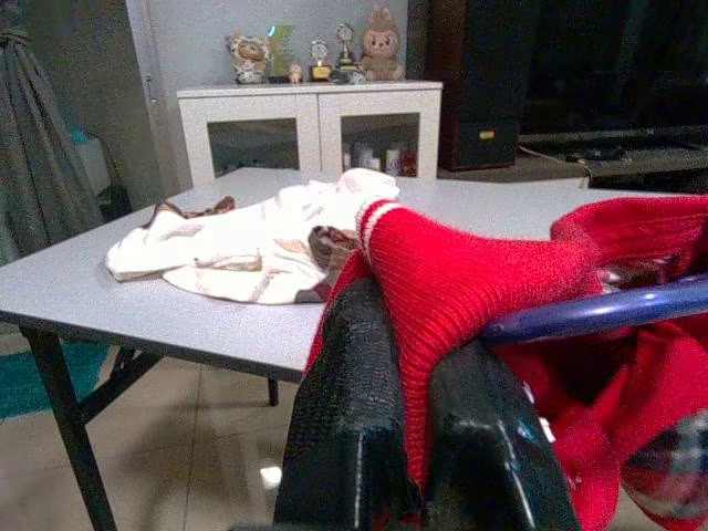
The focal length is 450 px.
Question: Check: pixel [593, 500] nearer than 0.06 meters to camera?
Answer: No.

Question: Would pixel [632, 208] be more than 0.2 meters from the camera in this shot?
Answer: No.

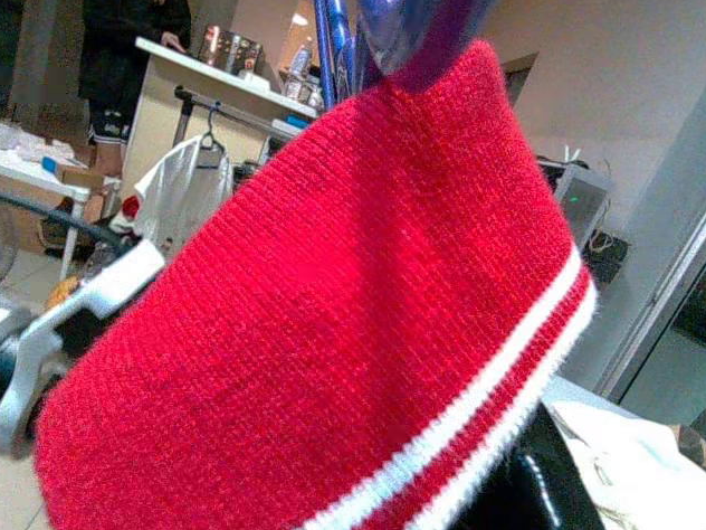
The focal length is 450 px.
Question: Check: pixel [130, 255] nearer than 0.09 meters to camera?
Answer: No.

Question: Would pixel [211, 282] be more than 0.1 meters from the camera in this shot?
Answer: No.

